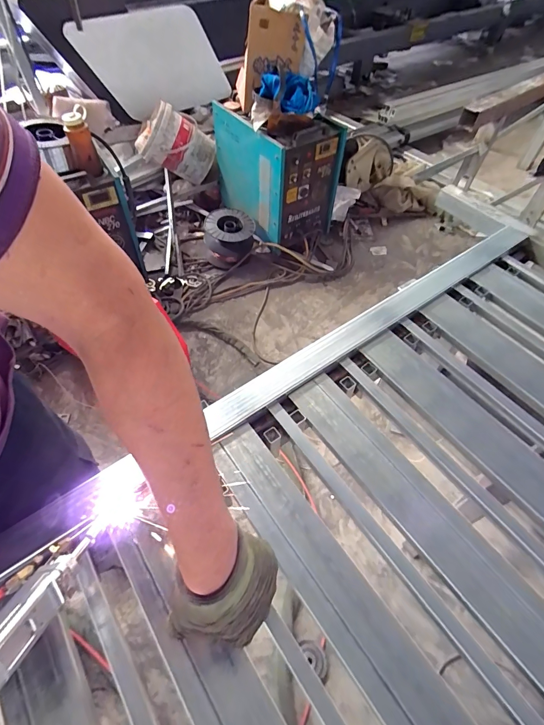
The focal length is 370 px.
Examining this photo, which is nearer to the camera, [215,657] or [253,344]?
[215,657]

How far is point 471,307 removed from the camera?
2.469 ft

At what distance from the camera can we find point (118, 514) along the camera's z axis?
0.48 m

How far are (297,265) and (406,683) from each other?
1748 mm

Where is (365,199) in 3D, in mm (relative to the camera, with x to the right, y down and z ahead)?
(565, -1015, 2280)

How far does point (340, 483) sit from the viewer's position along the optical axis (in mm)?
537

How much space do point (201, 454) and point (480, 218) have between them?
3.048 ft

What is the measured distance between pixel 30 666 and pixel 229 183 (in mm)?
2030

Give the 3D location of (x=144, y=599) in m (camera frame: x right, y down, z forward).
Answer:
(-0.154, 0.282, 0.435)

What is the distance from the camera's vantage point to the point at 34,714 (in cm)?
37.4

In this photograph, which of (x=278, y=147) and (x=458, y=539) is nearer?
(x=458, y=539)

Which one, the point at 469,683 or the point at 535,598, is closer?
the point at 469,683

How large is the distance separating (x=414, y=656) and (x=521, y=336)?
575 millimetres

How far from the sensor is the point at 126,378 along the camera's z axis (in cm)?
27.2

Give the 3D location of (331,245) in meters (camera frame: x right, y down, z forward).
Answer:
(0.323, -0.667, 2.081)

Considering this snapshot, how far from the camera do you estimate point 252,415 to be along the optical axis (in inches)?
22.95

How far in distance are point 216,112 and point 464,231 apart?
5.069ft

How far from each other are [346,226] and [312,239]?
0.965ft

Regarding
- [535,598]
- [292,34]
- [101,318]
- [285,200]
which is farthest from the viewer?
[285,200]

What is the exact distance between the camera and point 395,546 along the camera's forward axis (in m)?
0.49

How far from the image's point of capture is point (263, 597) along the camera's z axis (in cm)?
38.3

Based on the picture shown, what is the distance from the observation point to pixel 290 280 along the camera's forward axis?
1939 millimetres

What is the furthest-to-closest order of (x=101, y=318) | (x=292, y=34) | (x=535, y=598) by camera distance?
1. (x=292, y=34)
2. (x=535, y=598)
3. (x=101, y=318)
